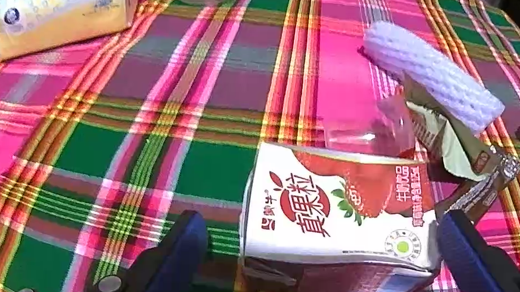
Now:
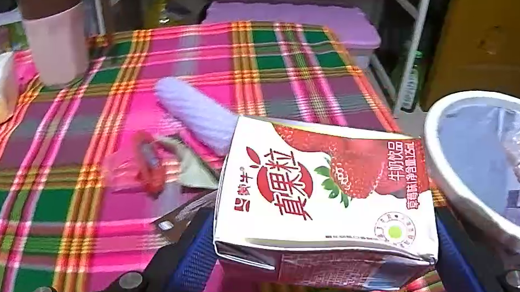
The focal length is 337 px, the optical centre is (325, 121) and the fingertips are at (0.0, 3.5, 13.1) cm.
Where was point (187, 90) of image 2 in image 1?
[421, 44]
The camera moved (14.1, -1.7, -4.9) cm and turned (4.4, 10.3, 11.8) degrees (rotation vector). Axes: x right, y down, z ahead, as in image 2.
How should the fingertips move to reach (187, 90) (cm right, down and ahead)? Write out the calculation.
Match in image 1: (421, 44)
Lens distortion: too large to triangulate
Depth ≈ 28.8 cm
Right of the camera ≈ -12.6 cm
Down from the camera ≈ -2.8 cm
From the fingertips = (right, down, depth) − fingertips = (-12.6, -2.8, 28.8) − (0.0, 3.5, 13.1) = (-12.6, -6.3, 15.7) cm
Between the fingers? no
